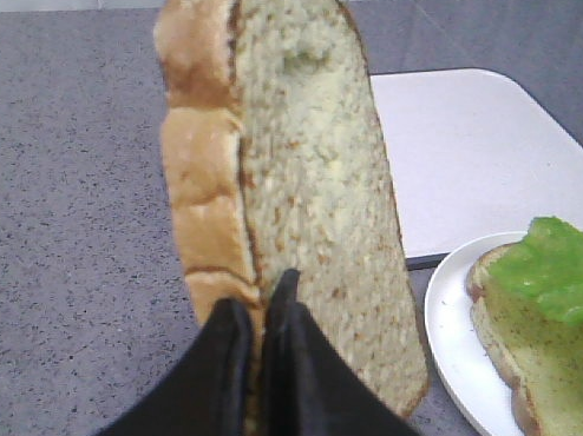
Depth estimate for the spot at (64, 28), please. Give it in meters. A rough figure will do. approx. 0.61 m
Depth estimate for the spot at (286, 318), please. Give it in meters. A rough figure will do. approx. 0.11 m
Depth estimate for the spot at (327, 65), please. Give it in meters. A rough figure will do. approx. 0.16 m
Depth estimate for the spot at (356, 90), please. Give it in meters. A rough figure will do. approx. 0.17 m
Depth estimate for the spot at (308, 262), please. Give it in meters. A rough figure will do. approx. 0.14 m
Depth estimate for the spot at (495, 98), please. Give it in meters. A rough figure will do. approx. 0.57 m
